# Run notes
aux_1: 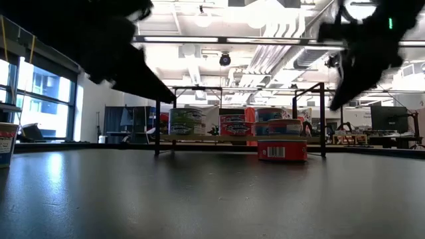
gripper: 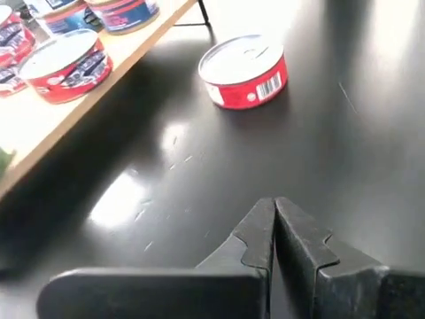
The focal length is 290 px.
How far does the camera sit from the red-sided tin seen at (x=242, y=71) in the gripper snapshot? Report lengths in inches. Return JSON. {"estimate_in": 10.4}
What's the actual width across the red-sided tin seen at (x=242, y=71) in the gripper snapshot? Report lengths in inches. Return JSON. {"estimate_in": 3.1}
